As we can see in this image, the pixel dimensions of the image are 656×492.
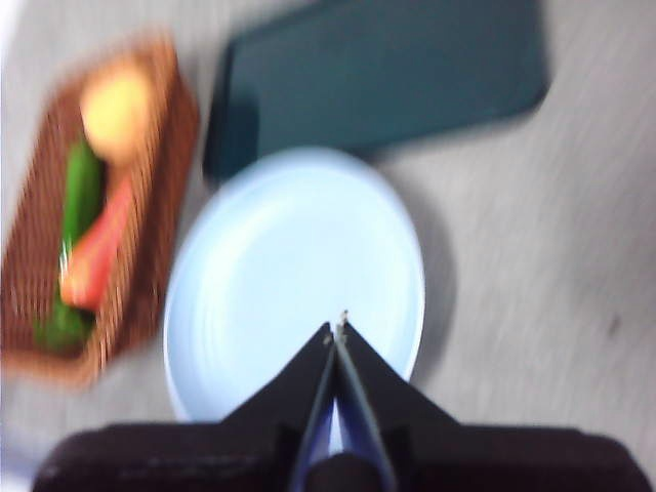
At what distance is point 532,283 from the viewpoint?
23.4cm

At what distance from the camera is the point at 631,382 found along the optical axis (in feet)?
0.660

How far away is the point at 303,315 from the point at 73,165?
288 mm

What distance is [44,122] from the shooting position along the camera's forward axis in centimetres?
45.0

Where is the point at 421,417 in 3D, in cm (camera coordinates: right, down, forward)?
(1.5, 3.0, 8.1)

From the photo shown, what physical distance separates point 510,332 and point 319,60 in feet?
0.793

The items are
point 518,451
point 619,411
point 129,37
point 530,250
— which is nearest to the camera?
point 518,451

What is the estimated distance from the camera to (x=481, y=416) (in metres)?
0.231

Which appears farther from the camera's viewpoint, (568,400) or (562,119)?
(562,119)

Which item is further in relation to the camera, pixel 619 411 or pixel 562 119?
pixel 562 119

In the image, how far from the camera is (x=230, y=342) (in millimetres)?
322

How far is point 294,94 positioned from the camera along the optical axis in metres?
0.358

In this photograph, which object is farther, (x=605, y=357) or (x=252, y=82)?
(x=252, y=82)

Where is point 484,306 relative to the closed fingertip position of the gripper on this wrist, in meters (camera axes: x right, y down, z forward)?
(0.077, 0.003, 0.121)

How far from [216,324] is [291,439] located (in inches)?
10.97

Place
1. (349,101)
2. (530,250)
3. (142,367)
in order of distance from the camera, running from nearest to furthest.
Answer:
1. (530,250)
2. (349,101)
3. (142,367)

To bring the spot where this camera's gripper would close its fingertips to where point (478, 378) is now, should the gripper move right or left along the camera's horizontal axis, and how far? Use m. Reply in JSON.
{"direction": "right", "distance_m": 0.071}

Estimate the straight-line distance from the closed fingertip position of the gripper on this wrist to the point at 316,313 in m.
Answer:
0.172

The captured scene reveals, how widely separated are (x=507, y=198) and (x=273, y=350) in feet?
0.567

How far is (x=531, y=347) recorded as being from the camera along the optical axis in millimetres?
226

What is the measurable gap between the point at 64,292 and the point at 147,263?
11.5 centimetres

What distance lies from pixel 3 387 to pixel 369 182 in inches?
18.80

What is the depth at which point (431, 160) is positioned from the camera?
0.937ft

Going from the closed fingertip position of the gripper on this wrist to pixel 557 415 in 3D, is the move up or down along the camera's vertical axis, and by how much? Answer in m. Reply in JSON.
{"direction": "down", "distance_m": 0.049}

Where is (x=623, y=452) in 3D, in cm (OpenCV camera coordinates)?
(3.4, 2.5, 5.5)

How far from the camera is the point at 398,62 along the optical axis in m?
0.311

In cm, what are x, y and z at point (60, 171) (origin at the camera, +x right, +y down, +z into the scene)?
(-27.0, -7.2, 45.6)
